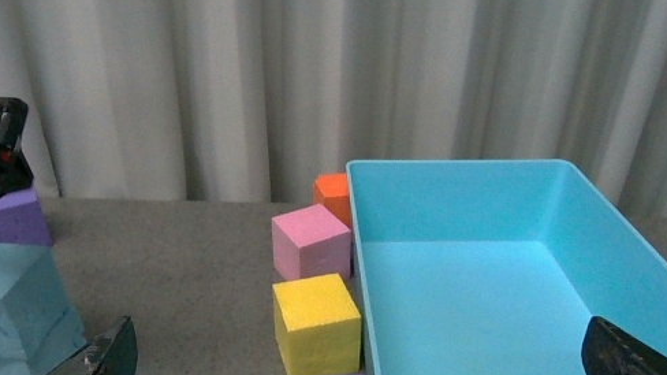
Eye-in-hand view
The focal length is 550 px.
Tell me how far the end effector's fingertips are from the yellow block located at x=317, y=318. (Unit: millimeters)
My estimate: 330 millimeters.
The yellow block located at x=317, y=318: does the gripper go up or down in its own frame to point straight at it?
Go down.
